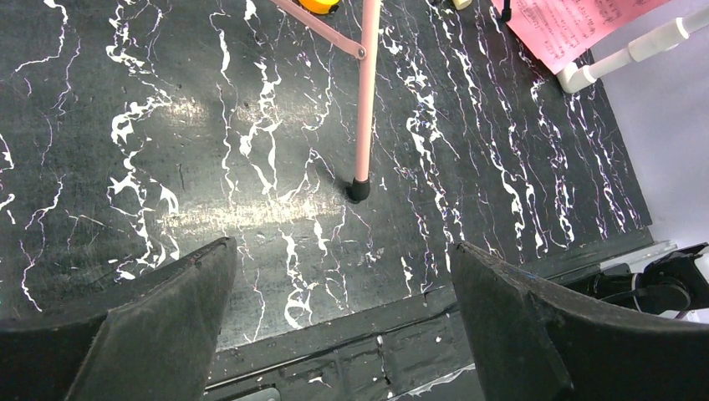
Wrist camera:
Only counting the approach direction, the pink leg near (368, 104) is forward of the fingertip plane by 0.195 m.
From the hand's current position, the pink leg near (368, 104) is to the right.
